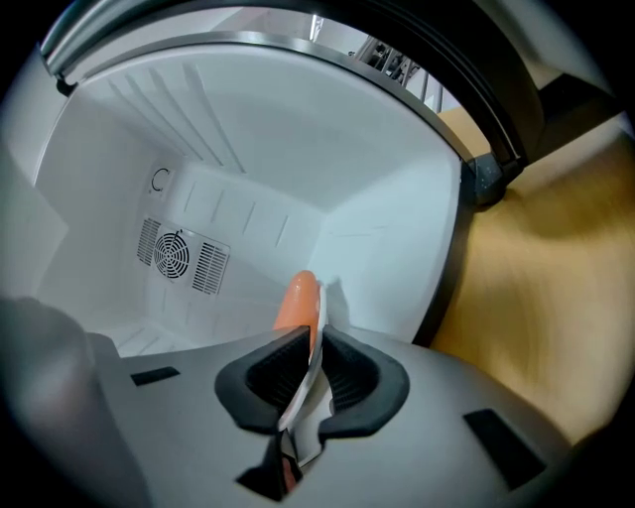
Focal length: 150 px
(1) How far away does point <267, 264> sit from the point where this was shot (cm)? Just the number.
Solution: 24.8
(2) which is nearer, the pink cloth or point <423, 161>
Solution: not found
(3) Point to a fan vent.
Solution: <177, 255>
